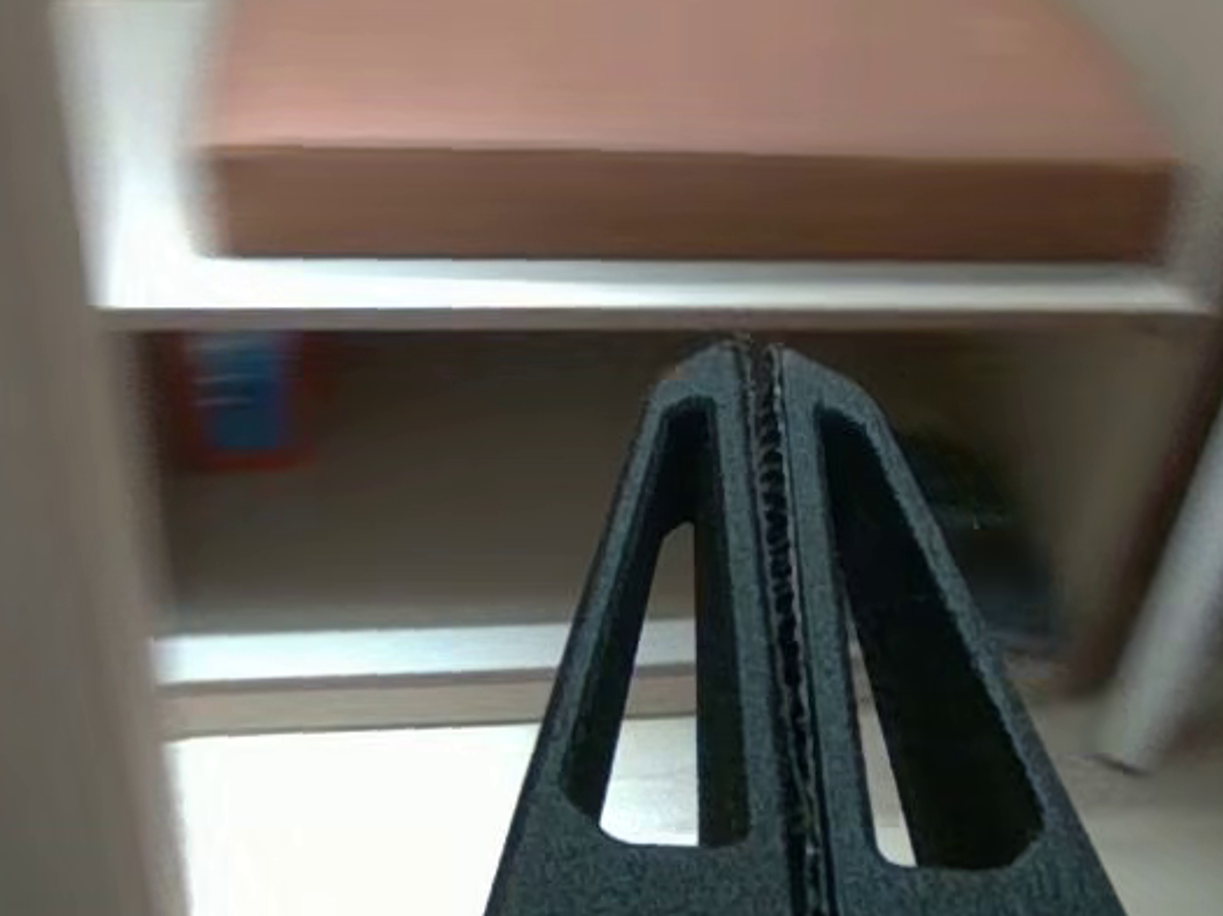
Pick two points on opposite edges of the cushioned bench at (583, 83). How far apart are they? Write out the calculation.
Actual size ~ 68.5 cm
Endpoints: (204, 79), (1136, 90)
Apparent size = sqrt((1136 - 204)**2 + (90 - 79)**2) = 932 px
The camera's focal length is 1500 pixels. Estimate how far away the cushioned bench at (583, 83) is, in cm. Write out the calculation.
Distance from the camera = focal length * actual size / apparent size = 1500 * 68.5 / 932 = 110.2 cm
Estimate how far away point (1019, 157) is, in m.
1.03
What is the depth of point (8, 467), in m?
0.57
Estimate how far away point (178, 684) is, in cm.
119.4
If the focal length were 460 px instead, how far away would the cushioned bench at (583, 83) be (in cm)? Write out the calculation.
Distance from the camera = focal length * actual size / apparent size = 460 * 68.5 / 932 = 33.8 cm
